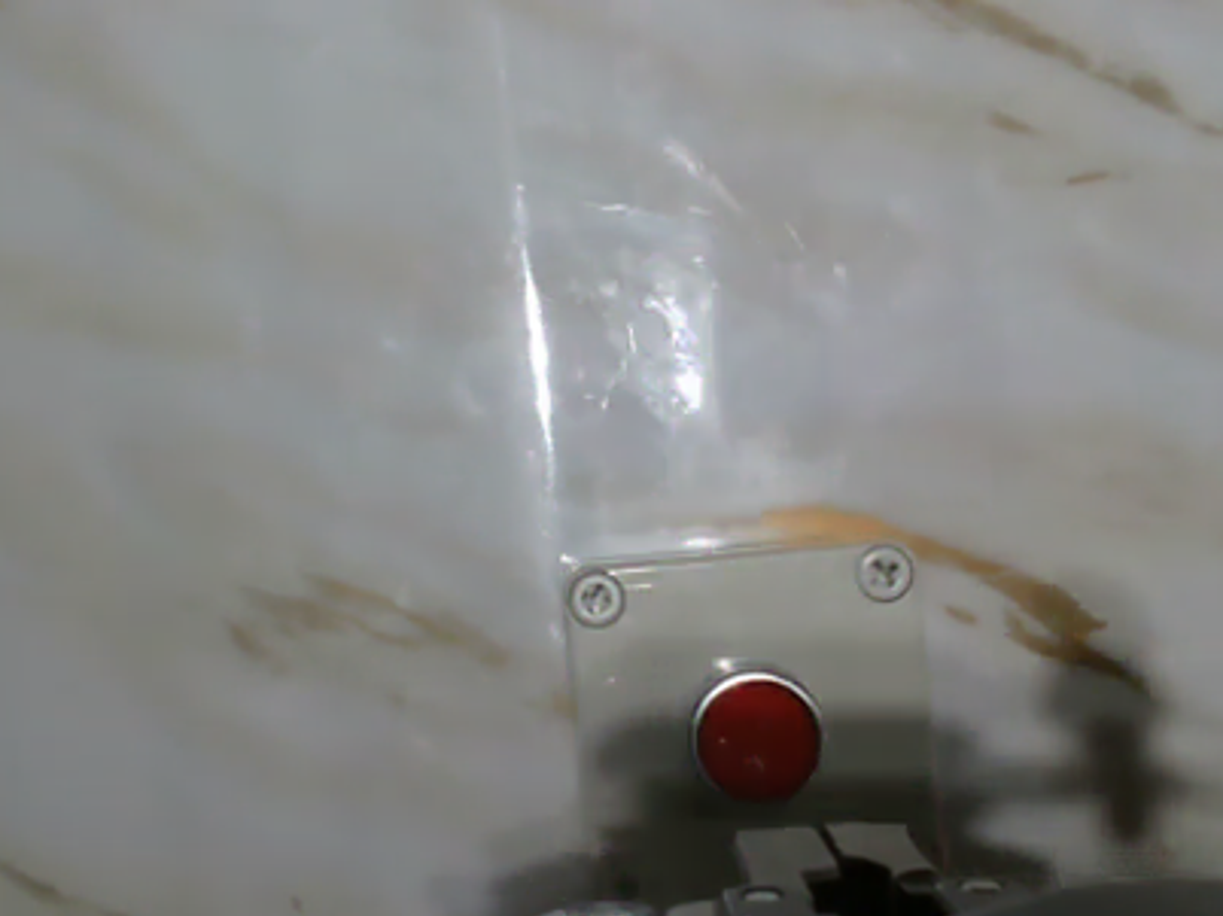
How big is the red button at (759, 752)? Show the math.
Real span ≈ 2.6 cm
Opposite edges: (759, 674), (759, 801)
Span in the image = 801 - 674 = 127 px
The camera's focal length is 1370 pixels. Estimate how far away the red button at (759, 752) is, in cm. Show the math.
Depth = focal length * real span / span in the image = 1370 * 2.6 / 127 = 28.0 cm
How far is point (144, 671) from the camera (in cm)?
37.1
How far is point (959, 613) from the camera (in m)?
0.365
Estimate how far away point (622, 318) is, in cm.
36.7
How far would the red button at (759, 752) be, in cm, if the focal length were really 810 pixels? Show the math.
Depth = focal length * real span / span in the image = 810 * 2.6 / 127 = 16.6 cm
